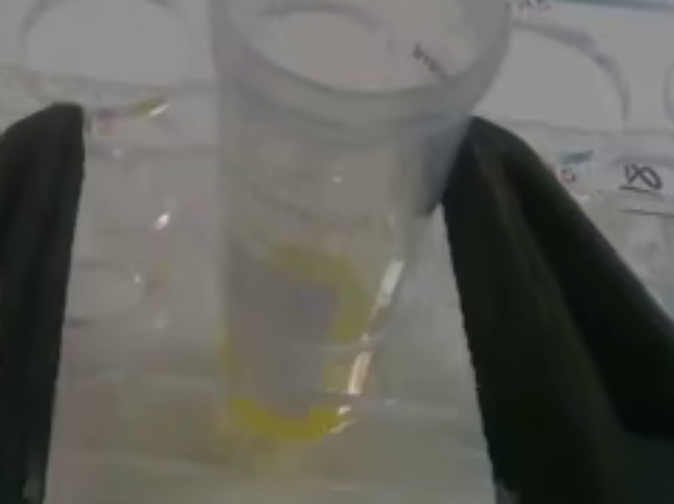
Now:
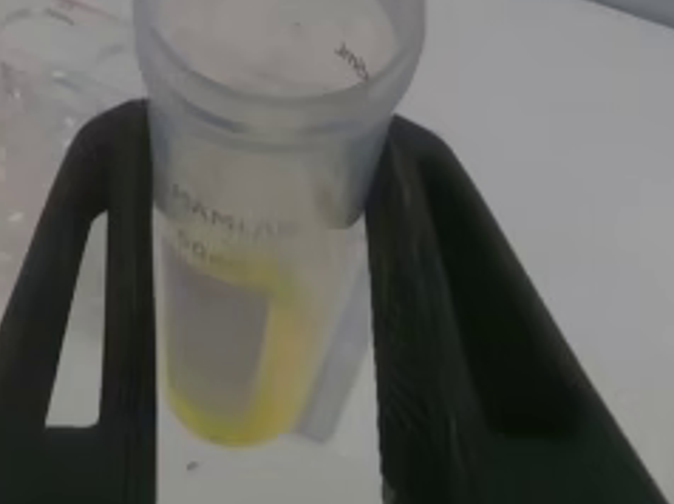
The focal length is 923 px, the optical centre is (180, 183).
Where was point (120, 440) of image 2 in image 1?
on the gripper
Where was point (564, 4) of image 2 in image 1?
out of view
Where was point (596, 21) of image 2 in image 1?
out of view
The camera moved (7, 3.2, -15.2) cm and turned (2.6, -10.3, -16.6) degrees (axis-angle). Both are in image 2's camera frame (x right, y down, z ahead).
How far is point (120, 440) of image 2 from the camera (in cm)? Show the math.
Match in image 1: it moves with the camera, so can't triangulate
Estimated depth ≈ 8.0 cm
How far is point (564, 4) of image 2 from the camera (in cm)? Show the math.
Match in image 1: out of view, so can't triangulate
Estimated depth ≈ 43.2 cm
